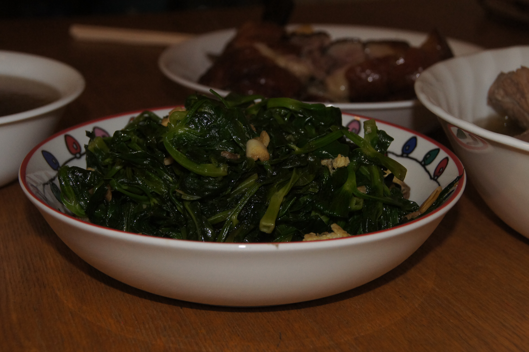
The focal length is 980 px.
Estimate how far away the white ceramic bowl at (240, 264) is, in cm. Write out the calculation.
Endpoints: (19, 175), (462, 195)
Real size ≈ 20.0 cm
Apparent size = sqrt((462 - 19)^2 + (195 - 175)^2) = 443 px
Distance = focal length * real size / apparent size = 980 * 20.0 / 443 = 44.2 cm
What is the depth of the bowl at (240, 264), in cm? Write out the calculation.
Endpoints: (19, 175), (462, 195)
Real size ≈ 20.0 cm
Apparent size = sqrt((462 - 19)^2 + (195 - 175)^2) = 443 px
Distance = focal length * real size / apparent size = 980 * 20.0 / 443 = 44.2 cm
